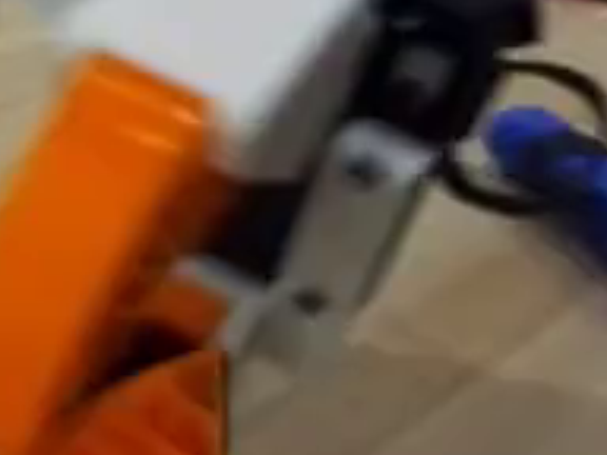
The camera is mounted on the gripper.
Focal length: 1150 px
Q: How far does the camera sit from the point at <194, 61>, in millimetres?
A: About 158 millimetres from the camera.
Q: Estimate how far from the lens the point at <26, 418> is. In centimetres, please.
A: Depth: 13.9 centimetres.
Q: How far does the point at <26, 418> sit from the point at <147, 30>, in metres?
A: It comes to 0.055 metres.
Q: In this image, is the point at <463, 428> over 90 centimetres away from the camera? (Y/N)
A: N
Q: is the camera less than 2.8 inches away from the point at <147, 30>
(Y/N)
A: N
